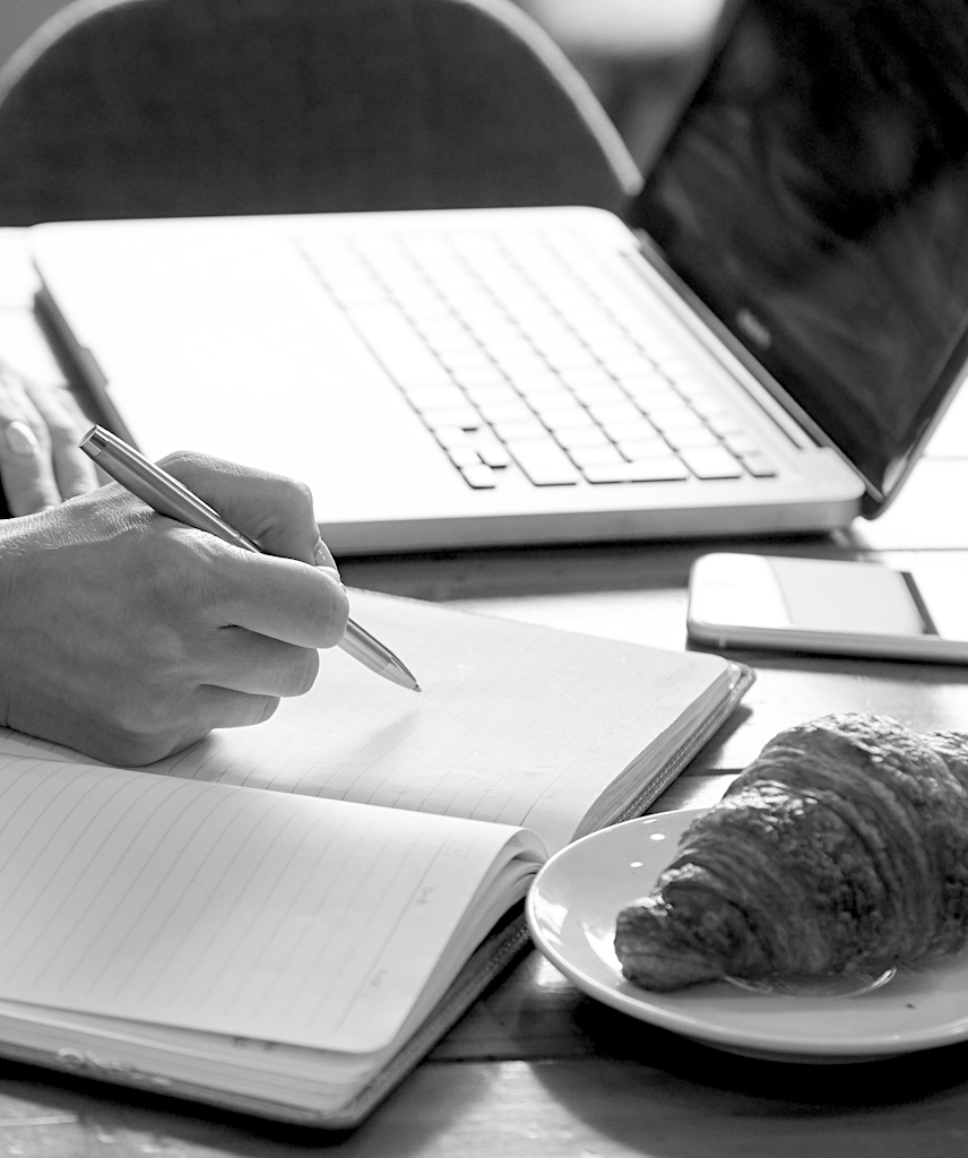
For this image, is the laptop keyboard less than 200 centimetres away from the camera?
Yes.
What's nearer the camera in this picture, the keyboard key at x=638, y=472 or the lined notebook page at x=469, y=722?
The lined notebook page.
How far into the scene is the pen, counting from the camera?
Approx. 68.6 centimetres.
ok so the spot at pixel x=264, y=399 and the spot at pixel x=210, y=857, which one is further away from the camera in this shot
The spot at pixel x=264, y=399.
